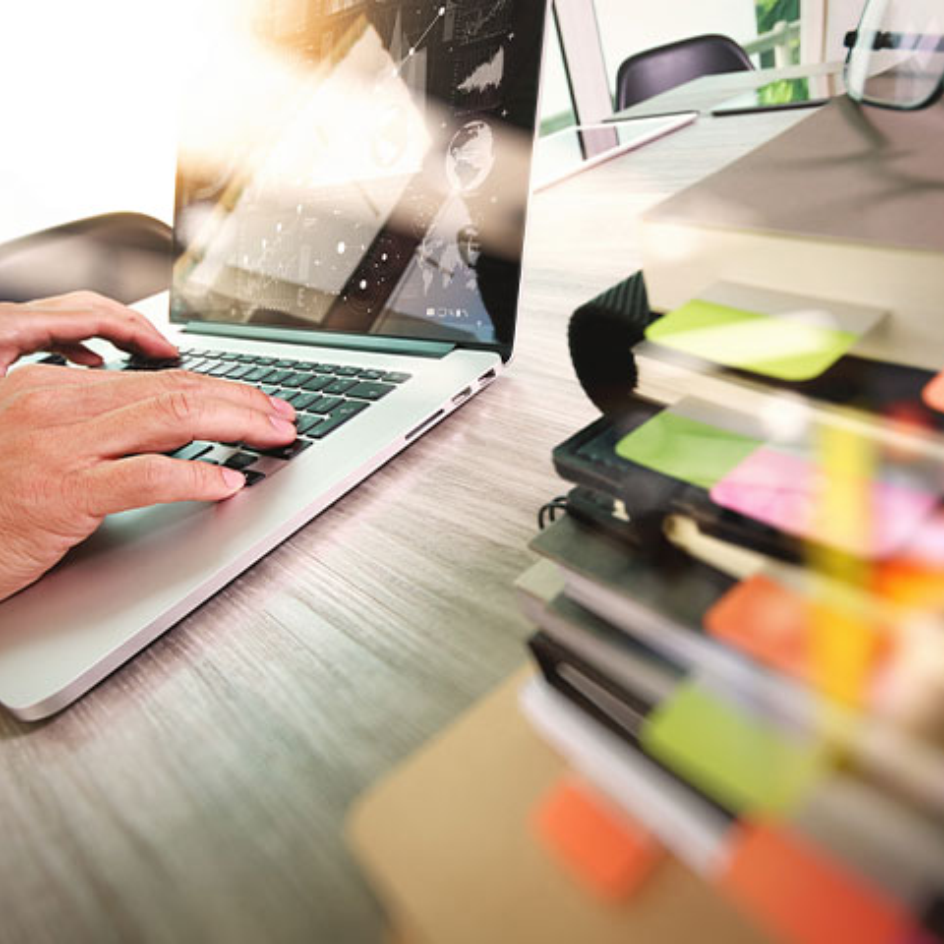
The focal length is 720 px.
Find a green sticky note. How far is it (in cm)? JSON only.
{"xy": [764, 331], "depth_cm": 19.0}
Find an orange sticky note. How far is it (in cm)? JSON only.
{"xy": [785, 628], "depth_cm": 15.3}
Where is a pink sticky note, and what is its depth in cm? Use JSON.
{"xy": [801, 502], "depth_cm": 16.3}
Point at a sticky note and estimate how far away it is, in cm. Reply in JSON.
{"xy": [842, 530], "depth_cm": 15.4}
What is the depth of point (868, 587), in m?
0.146
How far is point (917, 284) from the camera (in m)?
0.176
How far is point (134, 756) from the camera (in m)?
0.279
